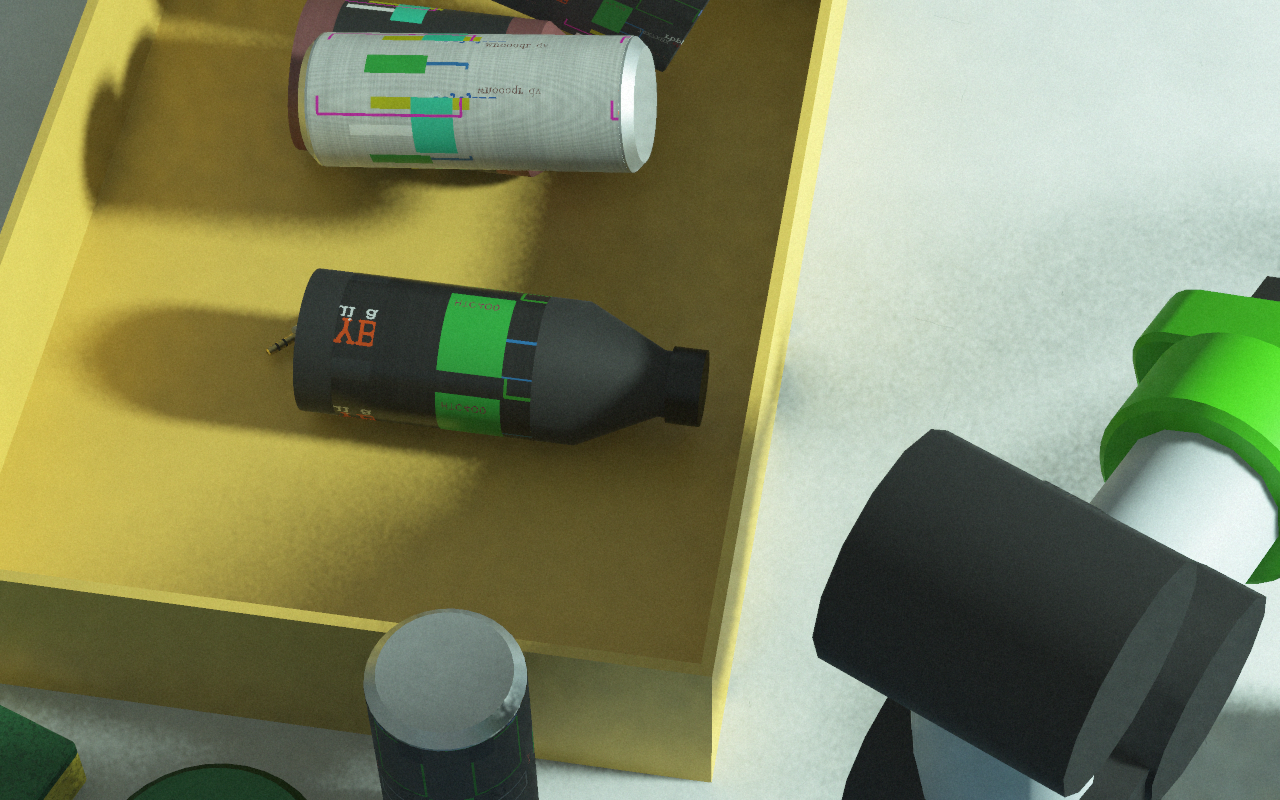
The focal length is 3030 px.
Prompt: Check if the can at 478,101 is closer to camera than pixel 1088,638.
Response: no

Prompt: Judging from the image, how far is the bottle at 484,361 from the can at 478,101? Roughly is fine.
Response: Just about 10 cm.

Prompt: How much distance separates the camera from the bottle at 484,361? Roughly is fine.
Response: I'd estimate 115 cm.

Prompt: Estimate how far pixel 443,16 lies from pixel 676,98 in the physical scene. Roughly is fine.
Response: It comes to 11 cm.

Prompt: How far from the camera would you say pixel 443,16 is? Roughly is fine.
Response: 124 cm, roughly.

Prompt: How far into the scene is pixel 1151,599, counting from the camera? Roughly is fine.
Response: Roughly 76 cm from the viewpoint.

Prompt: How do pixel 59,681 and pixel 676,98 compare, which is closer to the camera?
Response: Pixel 59,681 is in front.

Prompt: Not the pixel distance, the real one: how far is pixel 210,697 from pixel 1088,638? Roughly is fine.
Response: 45 cm or so.

